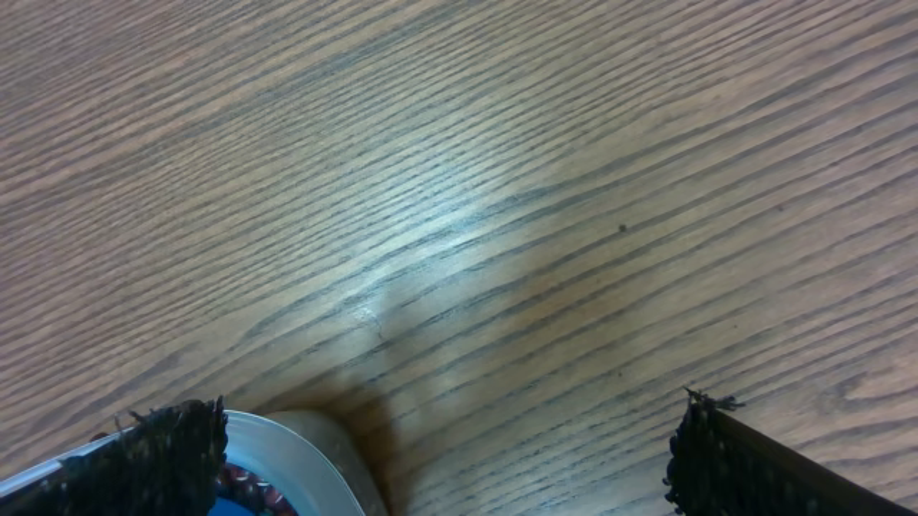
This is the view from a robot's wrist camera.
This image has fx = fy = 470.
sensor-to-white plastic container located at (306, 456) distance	12.5 cm
